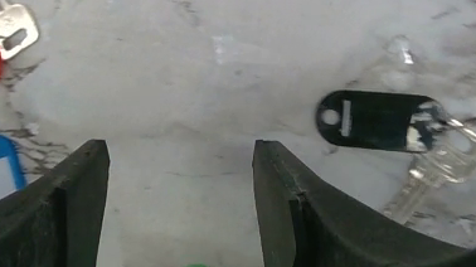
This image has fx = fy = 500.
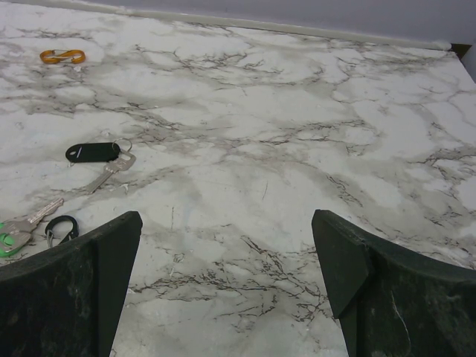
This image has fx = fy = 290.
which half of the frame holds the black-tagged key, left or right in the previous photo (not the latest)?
right
